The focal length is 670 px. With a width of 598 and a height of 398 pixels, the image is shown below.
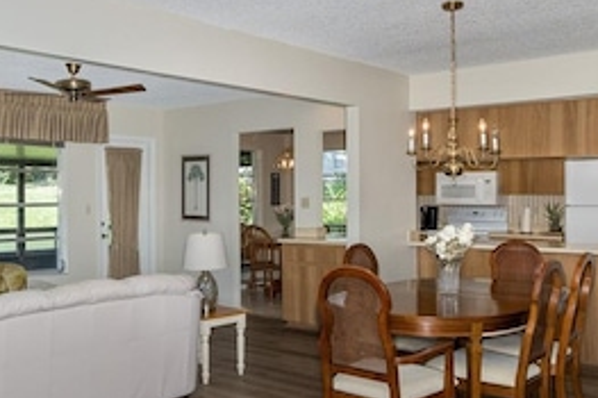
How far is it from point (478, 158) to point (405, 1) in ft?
3.43

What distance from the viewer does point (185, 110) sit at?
28.2ft

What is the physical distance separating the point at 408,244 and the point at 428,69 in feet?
5.37

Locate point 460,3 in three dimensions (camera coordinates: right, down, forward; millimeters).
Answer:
(944, -1176, 4202)

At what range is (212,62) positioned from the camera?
4492mm

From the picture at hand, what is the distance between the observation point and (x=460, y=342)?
159 inches

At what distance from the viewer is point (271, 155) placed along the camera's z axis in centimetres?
1091

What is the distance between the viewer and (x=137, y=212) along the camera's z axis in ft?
28.5

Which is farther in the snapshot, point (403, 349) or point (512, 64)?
point (512, 64)

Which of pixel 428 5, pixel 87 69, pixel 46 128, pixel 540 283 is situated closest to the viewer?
pixel 540 283

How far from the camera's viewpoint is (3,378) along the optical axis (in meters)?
3.27

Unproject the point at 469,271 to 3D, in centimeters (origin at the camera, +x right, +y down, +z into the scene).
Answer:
(156, 69, 656)

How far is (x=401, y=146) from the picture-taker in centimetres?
664

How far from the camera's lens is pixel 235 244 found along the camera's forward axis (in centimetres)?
793

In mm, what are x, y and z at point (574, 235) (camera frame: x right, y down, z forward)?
(2491, 338, 6569)

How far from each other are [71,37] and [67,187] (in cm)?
449

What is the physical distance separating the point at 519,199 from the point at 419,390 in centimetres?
457

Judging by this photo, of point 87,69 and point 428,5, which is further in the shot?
point 87,69

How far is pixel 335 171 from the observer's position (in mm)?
9840

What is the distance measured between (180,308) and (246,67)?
1.75 meters

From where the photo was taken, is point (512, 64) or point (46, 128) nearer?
point (512, 64)

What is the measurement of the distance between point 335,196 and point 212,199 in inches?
95.4

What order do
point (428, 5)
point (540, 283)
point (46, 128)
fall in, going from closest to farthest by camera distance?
point (540, 283)
point (428, 5)
point (46, 128)
